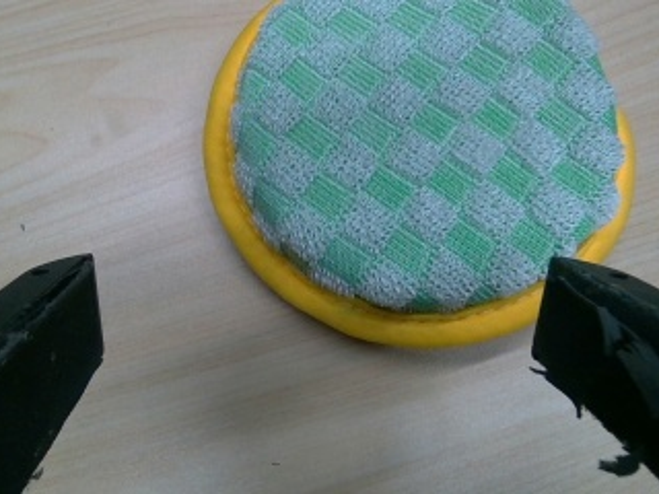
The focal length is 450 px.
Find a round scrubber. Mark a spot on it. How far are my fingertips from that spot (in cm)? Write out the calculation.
Where the fingertips would meet: pixel (314, 276), depth ≈ 11.4 cm
Round scrubber: pixel (427, 155), depth ≈ 11.7 cm
Ahead = object depth − fingertip depth = 11.7 − 11.4 = 0.3 cm
Right of the fingertips ≈ 3.0 cm
Down from the fingertips ≈ -3.2 cm
Straight-line distance = √(ahead² + right² + down²) = √(0.3² + 3.0² + (-3.2)²) = 4.4 cm
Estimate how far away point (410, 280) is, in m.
0.112
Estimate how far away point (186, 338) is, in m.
0.139
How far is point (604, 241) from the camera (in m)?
0.120
